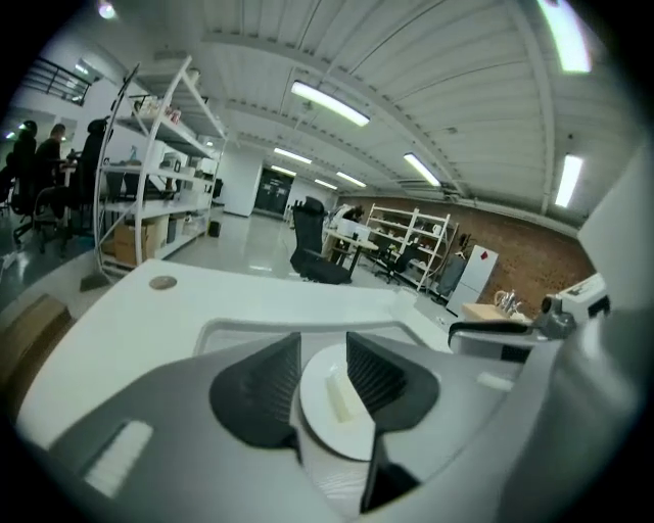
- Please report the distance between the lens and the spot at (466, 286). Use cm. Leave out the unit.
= 218.1
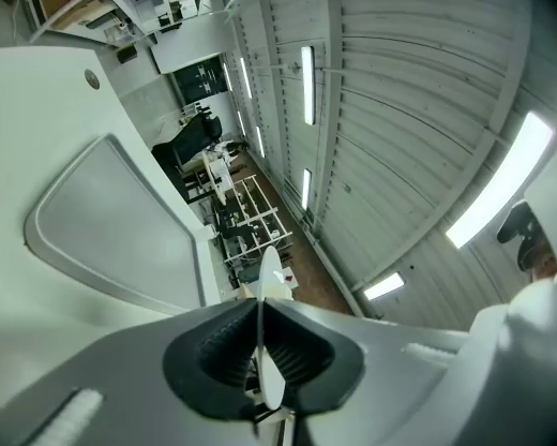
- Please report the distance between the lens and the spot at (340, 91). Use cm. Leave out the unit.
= 165.9
